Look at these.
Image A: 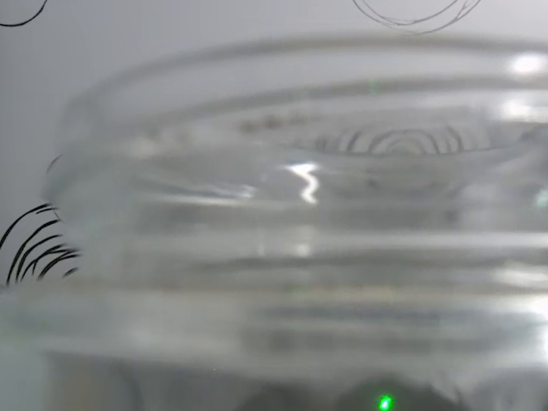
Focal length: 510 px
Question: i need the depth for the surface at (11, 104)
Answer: 821 millimeters

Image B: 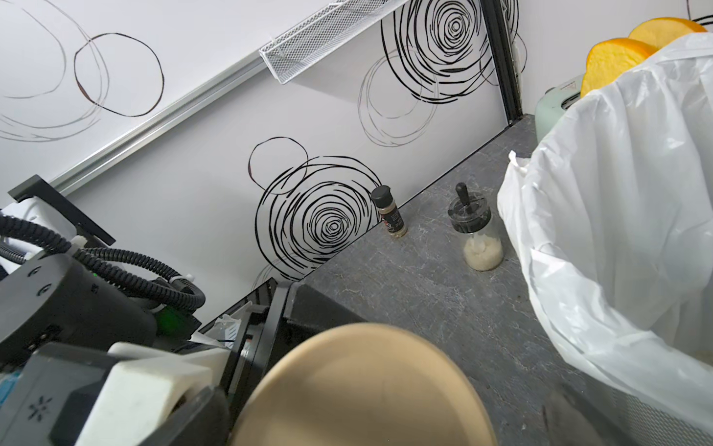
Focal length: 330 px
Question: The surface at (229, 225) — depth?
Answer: 727 millimeters

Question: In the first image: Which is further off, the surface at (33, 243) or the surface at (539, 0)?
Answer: the surface at (33, 243)

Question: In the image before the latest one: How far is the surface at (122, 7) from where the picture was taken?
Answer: 751 millimeters

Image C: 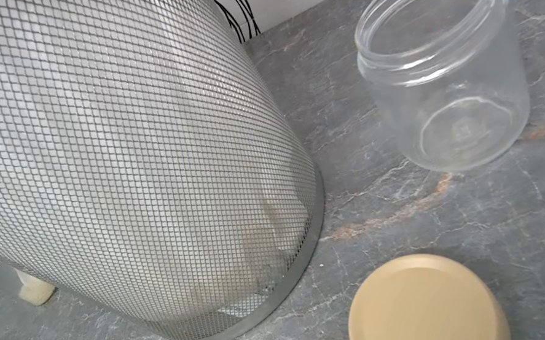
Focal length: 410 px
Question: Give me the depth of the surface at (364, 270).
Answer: 301 millimeters

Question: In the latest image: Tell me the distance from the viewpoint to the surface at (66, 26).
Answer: 176 millimeters

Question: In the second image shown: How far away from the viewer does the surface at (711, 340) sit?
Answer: 289 millimeters

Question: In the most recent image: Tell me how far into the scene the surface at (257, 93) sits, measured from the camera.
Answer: 296 millimeters

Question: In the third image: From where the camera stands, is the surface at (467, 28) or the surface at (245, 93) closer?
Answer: the surface at (467, 28)

